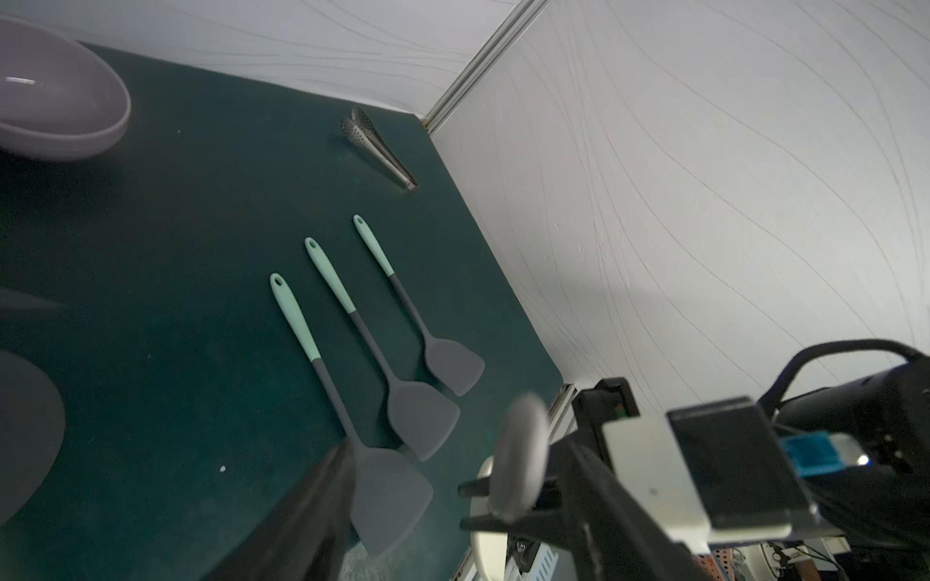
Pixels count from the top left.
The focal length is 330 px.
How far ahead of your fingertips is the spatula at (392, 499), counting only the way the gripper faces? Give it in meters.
0.162 meters
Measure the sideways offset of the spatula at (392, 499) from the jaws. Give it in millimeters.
left 75 millimeters
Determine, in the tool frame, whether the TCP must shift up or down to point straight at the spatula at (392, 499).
down
